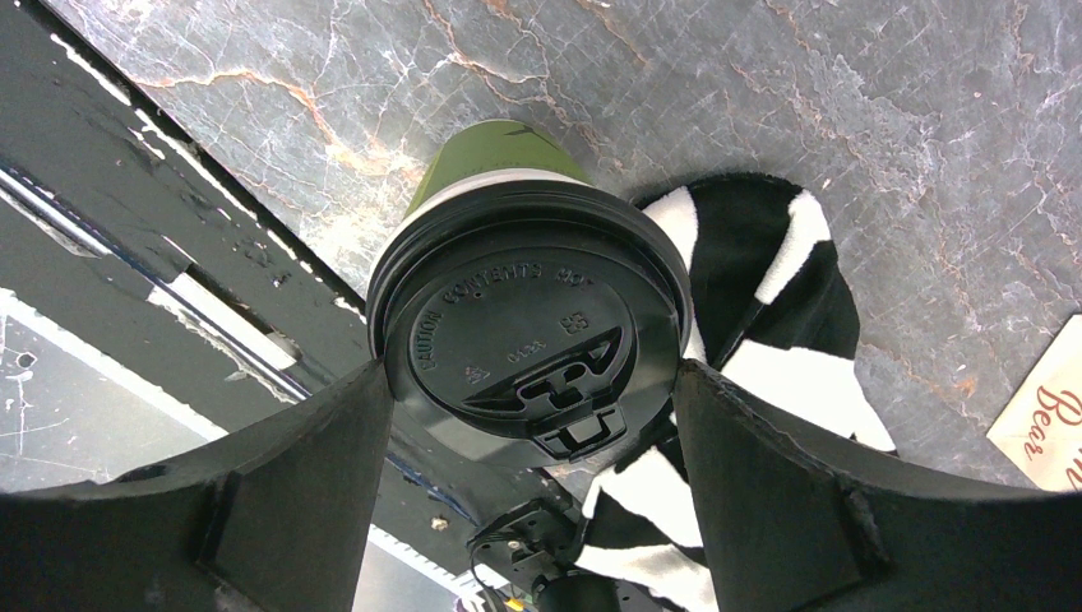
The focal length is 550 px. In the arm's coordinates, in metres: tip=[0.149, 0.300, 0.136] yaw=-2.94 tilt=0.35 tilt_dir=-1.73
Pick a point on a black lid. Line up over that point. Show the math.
Black lid: pixel (531, 305)
Where the gripper would land: (532, 369)
Gap right in the picture ≈ 0.000 m
Gap up in the picture ≈ 0.021 m
Picture right, in the arm's axes = (cos(yaw), sin(yaw)) = (cos(-2.94), sin(-2.94)) = (-0.980, -0.200)
Picture up, in the arm's axes = (-sin(yaw), cos(yaw)) = (0.200, -0.980)
Move = gap right * picture right + gap up * picture up = 0.000 * (-0.980, -0.200) + 0.021 * (0.200, -0.980) = (0.004, -0.021) m
Goal = tip + move = (0.149, 0.300) + (0.004, -0.021) = (0.153, 0.279) m
Distance to move = sqrt(0.004^2 + (-0.021)^2) = 0.021 m
Lined up to begin with (within 0.02 m)? 0.021 >= 0.02, so no
